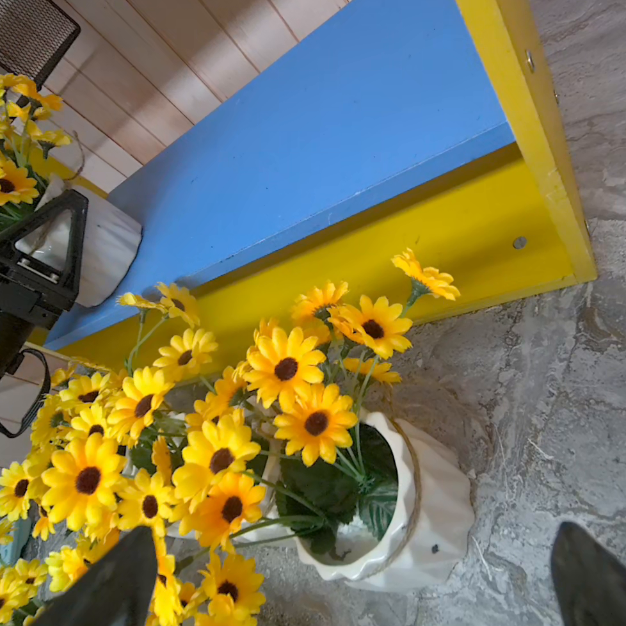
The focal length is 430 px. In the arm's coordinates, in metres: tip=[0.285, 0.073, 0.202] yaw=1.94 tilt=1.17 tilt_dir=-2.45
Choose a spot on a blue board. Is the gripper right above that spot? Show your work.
Blue board: pixel (370, 111)
Where the gripper would land: (579, 591)
Gap right in the image ≈ -0.023 m
Gap up in the image ≈ 0.230 m
Image right, in the arm's axes = (cos(yaw), sin(yaw)) = (cos(1.94), sin(1.94)) = (-0.361, 0.933)
Image up, in the arm's axes = (-sin(yaw), cos(yaw)) = (-0.933, -0.361)
Move = gap right · image right + gap up · image up = -0.023 · (-0.361, 0.933) + 0.230 · (-0.933, -0.361) = (-0.206, -0.104) m
Goal = tip + move = (0.285, 0.073) + (-0.206, -0.104) = (0.079, -0.031) m
Distance to move = √((-0.206)² + (-0.104)²) = 0.231 m
Lined up (within 0.02 m)? 0.231 ≥ 0.02, so no
